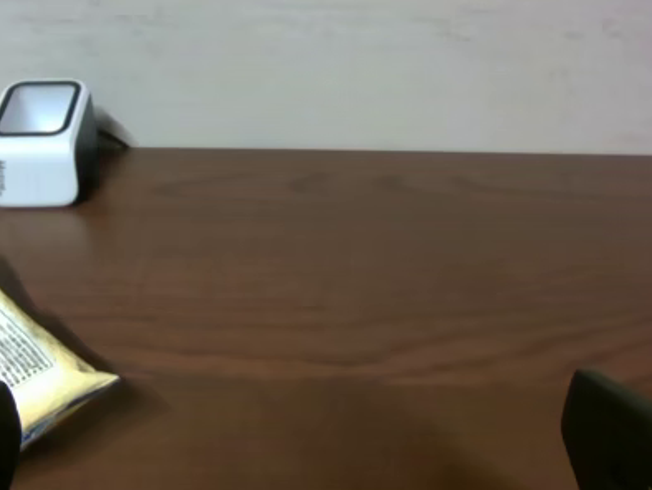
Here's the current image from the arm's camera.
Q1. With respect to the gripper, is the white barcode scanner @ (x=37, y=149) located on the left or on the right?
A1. Confirmed: left.

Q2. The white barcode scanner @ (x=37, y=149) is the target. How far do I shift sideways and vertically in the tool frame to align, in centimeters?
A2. It's 21.4 centimeters left and 5.8 centimeters down.

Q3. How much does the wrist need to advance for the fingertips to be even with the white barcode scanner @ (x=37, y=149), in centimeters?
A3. I'd say 38.1 centimeters.

